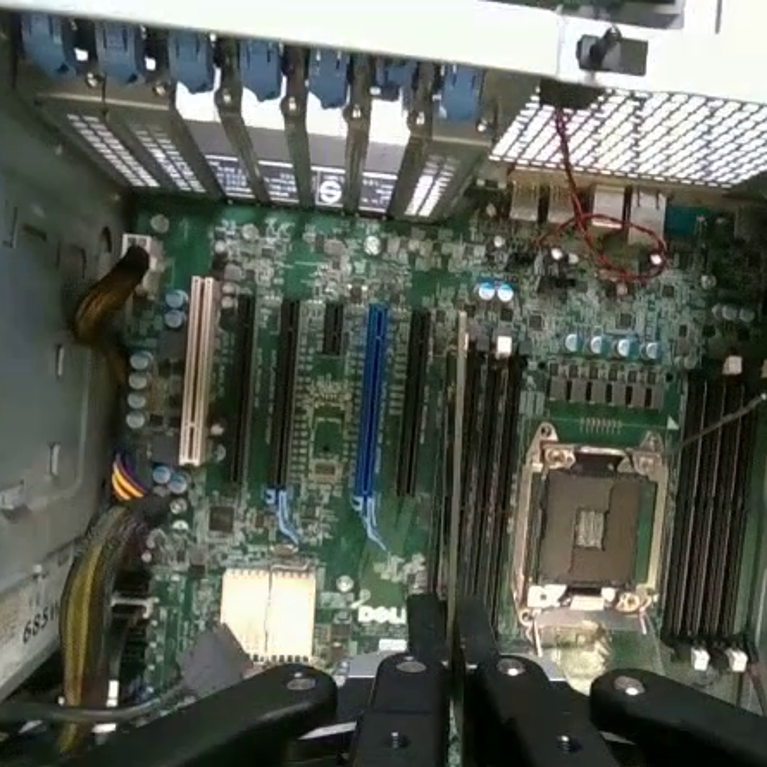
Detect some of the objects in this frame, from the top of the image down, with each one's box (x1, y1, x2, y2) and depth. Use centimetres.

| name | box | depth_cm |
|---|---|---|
| red wire | [536, 107, 667, 281] | 29.8 |
| black cable bundle | [71, 246, 150, 384] | 25.6 |

